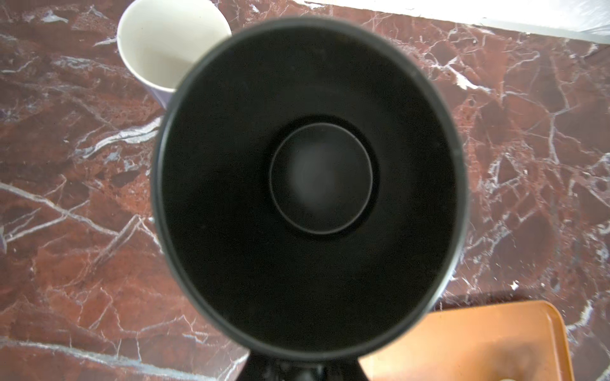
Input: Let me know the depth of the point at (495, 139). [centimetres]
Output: 33.5 centimetres.
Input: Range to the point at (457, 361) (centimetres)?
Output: 26.7 centimetres.
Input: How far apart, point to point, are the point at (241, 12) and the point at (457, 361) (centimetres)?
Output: 50.3 centimetres.
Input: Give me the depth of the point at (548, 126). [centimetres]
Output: 36.0 centimetres.
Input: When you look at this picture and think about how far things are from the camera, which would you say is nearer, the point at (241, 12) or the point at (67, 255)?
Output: The point at (67, 255).
